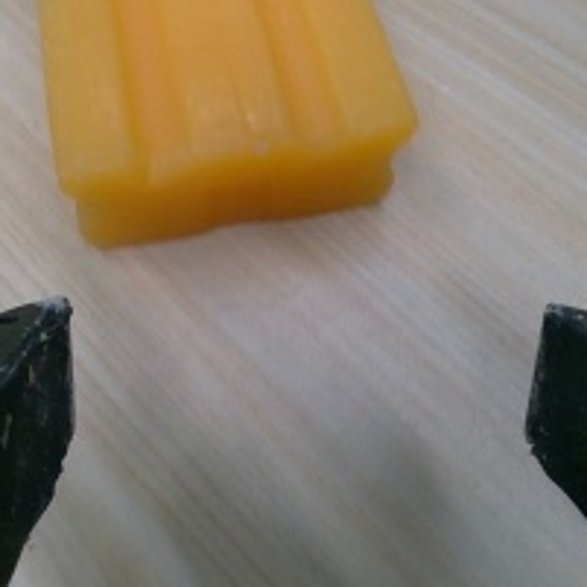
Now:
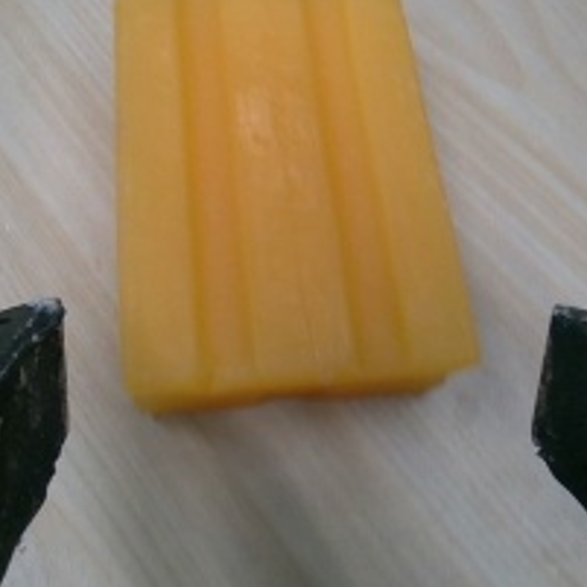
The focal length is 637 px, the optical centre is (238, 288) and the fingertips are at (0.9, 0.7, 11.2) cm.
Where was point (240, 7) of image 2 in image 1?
out of view
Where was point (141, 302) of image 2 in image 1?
[69, 103]
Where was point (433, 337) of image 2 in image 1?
[367, 104]
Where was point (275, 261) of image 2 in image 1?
[202, 57]
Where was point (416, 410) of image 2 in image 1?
[372, 222]
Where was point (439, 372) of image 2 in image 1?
[380, 149]
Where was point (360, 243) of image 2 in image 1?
[287, 39]
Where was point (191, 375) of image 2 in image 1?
[126, 161]
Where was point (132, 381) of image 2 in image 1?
[66, 176]
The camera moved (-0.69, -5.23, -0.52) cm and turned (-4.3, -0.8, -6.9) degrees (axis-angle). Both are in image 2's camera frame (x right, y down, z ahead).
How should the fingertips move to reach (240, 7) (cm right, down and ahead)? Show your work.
In image 1: out of view, so can't triangulate
Estimated depth ≈ 15.2 cm
Right of the camera = (x - centre x) × depth / focal length = (240 - 238) × 15.2 / 637 = 0.0 cm
Down from the camera = (y - centre y) × depth / focal length = (7 - 288) × 15.2 / 637 = -6.7 cm
Offset = (right, down, depth) - fingertips = (0.0, -6.7, 15.2) - (0.9, 0.7, 11.2) = (-0.9, -7.4, 4.0) cm
Between the fingers? no
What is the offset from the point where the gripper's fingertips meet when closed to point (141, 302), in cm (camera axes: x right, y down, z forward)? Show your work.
In image 1: (69, 103)
Lens distortion: small
Without the rotation = (69, 103) rotated by (4.3, 0.8, 6.9) degrees = (101, 32)
Parallax in y = 32 - 302 = -270 px
Pixels from centre = 32 - 288 = -256 px
Depth = (focal length × move down - pixels from centre × move ahead) / parallax = (637 × (-5.23) - (-256) × (-0.52)) / (-270) = (-3331.51 - 133.12) / (-270) = -3464.63 / (-270) = 12.8 cm
Right of the camera = (x - centre x) × depth / focal length = (141 - 238) × 12.8 / 637 = -1.9 cm
Down from the camera = (y - centre y) × depth / focal length = (302 - 288) × 12.8 / 637 = 0.3 cm
Offset = (right, down, depth) - fingertips = (-1.9, 0.3, 12.8) - (0.9, 0.7, 11.2) = (-2.8, -0.4, 1.6) cm
Between the fingers? no
